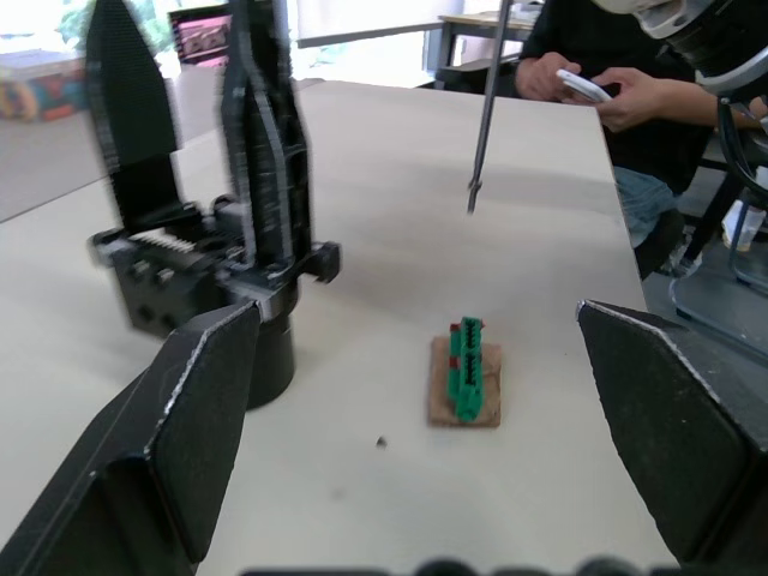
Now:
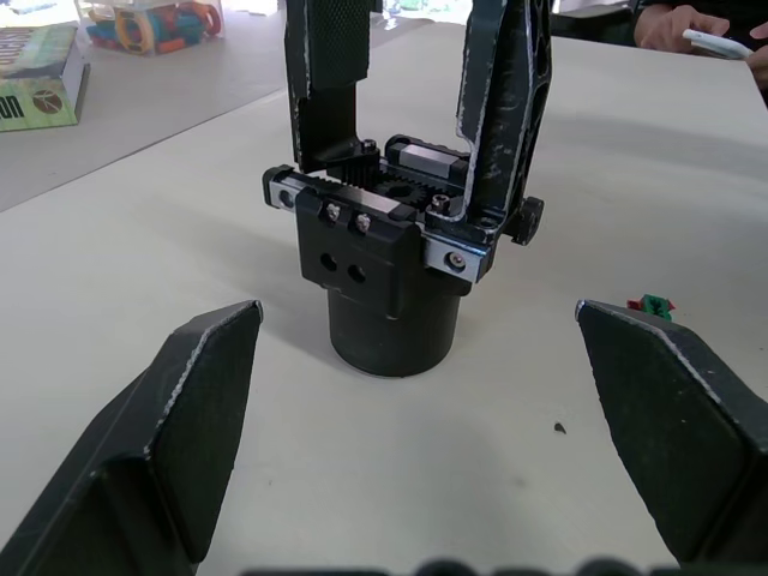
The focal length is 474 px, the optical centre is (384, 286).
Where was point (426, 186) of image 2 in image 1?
[240, 240]
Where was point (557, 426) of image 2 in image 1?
[379, 441]
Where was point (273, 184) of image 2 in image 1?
[101, 246]
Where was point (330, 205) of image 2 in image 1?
[139, 263]
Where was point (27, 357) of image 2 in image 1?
out of view
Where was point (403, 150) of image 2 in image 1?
[223, 209]
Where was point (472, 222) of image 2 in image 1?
[262, 268]
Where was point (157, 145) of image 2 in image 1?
[31, 213]
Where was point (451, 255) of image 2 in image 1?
[248, 297]
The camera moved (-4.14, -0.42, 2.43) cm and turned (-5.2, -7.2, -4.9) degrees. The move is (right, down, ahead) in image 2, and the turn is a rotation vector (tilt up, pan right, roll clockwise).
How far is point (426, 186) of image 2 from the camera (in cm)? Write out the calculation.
In image 1: (240, 240)
Lens distortion: small
With the camera's turn undone = (240, 240) rotated by (5.2, 7.2, 4.9) degrees = (308, 189)
Parallax in x = 308 - 426 = -118 px
Pixels from centre = 308 - 384 = -76 px
Depth = (focal length * move right - pixels from centre * move ahead) / parallax = (474 * (-4.14) - (-76) * 2.43) / (-118) = (-1962.36 - (-184.68)) / (-118) = -1777.68 / (-118) = 15.1 cm
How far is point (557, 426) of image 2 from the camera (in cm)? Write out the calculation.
In image 1: (379, 441)
Lens distortion: small
With the camera's turn undone = (379, 441) rotated by (5.2, 7.2, 4.9) degrees = (427, 397)
Parallax in x = 427 - 557 = -130 px
Pixels from centre = 427 - 384 = 43 px
Depth = (focal length * move right - pixels from centre * move ahead) / parallax = (474 * (-4.14) - 43 * 2.43) / (-130) = (-1962.36 - 104.49) / (-130) = -2066.85 / (-130) = 15.9 cm
